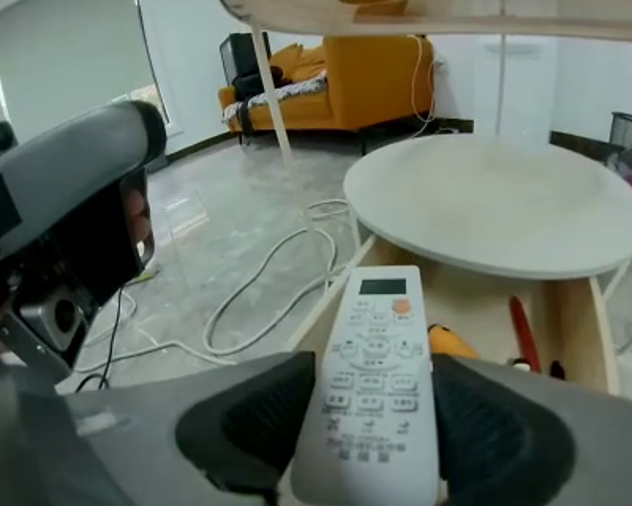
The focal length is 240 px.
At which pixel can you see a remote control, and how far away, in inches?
(368, 381), 3.6 inches
